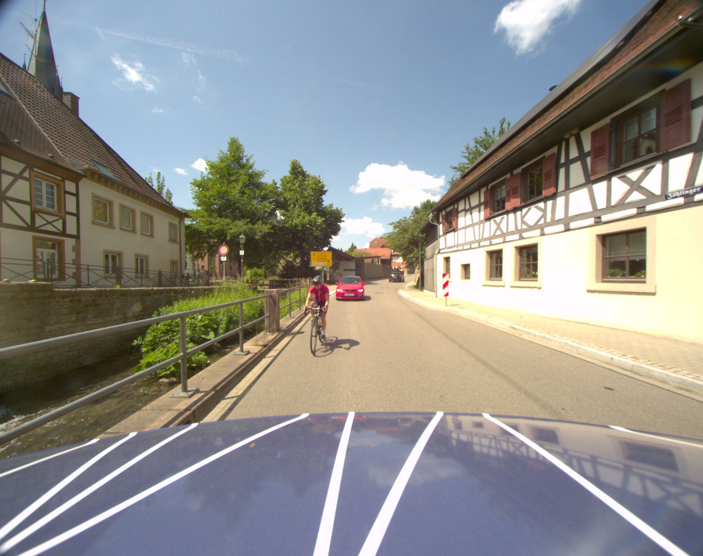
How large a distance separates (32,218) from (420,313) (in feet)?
54.4

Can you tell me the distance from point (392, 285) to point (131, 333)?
26.0m

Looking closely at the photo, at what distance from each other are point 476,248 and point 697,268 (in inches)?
284

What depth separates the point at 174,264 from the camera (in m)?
21.4

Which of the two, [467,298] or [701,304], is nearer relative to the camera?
[701,304]

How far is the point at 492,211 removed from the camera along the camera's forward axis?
419 inches

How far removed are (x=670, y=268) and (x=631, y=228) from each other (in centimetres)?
109

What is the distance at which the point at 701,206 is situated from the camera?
467 cm

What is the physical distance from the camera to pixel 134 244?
54.7 feet

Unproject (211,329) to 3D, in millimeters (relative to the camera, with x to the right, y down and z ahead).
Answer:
(-4158, 1536, 7767)

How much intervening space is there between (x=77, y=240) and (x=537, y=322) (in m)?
19.8

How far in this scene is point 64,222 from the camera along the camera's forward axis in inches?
481

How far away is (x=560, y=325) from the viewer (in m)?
7.09

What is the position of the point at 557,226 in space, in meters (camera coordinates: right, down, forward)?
(5.99, -1.48, 7.59)

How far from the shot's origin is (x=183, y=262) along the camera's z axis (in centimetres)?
2242

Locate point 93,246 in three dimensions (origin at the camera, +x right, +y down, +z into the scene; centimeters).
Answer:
(-1344, -162, 1372)

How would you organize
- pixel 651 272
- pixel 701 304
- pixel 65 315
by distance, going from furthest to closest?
pixel 65 315 > pixel 651 272 > pixel 701 304

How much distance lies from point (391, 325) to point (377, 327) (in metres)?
0.56

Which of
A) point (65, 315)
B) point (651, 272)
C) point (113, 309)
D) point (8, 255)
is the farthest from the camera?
point (8, 255)

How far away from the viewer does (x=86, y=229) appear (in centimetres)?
1331

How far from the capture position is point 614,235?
234 inches

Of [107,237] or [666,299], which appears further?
[107,237]

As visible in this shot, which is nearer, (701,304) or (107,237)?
(701,304)
